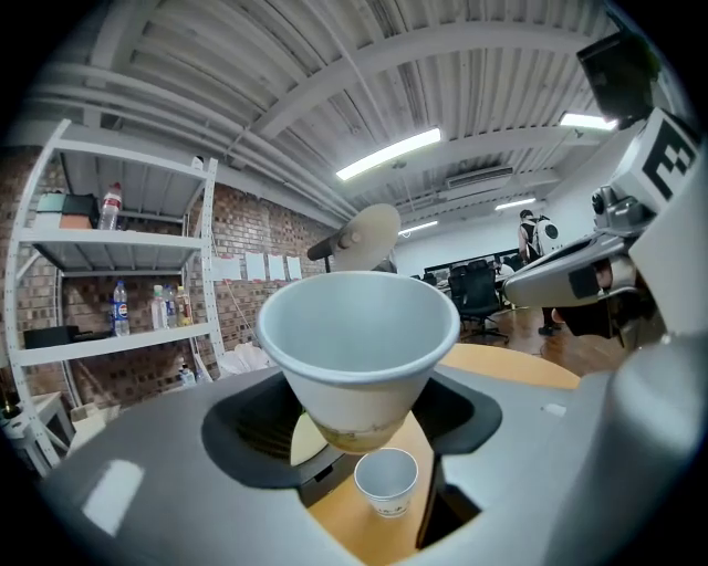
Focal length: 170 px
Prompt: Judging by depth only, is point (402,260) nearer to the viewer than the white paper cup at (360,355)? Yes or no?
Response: No

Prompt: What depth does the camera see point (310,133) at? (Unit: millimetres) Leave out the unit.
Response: 1532

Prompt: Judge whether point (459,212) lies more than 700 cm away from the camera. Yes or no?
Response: No

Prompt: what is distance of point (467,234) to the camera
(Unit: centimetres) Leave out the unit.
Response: 395.3

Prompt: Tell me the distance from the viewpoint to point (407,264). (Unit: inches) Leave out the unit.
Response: 191.5

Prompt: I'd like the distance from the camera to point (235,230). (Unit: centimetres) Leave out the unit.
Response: 137.7

